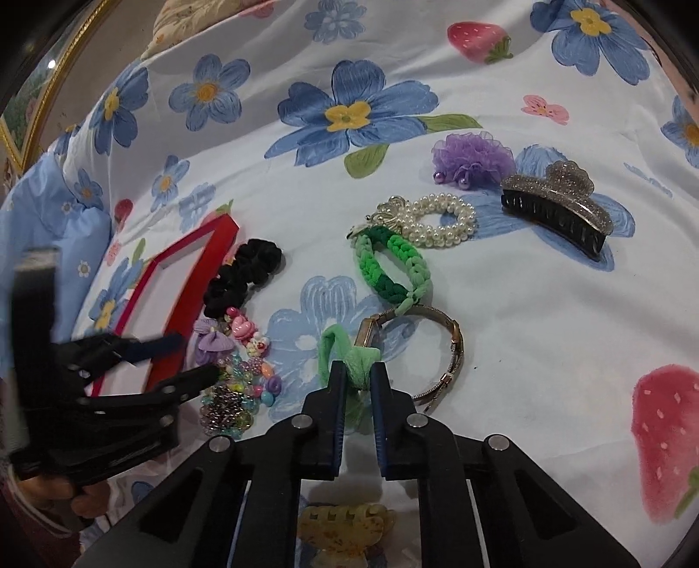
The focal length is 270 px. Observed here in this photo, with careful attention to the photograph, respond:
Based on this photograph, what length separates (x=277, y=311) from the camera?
0.201 m

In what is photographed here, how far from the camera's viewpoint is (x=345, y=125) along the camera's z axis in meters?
0.359

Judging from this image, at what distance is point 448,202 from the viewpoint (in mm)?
195

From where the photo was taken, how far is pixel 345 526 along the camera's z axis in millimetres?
81

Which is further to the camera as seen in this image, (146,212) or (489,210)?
(146,212)

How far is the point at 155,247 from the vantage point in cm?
41.8

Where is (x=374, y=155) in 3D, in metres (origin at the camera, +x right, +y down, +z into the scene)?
(0.022, -0.164, 0.275)

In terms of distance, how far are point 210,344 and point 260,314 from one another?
48 mm

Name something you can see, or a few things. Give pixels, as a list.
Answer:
- light green hair tie (345,354)
- purple flower tie (472,155)
- pearl bracelet (441,221)
- braided green band (393,267)
- blue pillow (39,236)
- metal bracelet (455,350)

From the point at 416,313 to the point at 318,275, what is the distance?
0.277ft

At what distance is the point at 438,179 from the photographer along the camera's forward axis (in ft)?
0.738

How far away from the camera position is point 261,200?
0.312 m

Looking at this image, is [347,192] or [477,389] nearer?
[477,389]

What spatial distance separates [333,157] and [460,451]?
0.335m

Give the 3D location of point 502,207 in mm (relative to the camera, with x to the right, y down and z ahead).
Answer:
(117, -73, 181)

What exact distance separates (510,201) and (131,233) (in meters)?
0.752

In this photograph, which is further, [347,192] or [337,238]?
[347,192]

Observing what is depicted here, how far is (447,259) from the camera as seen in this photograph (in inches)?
6.76
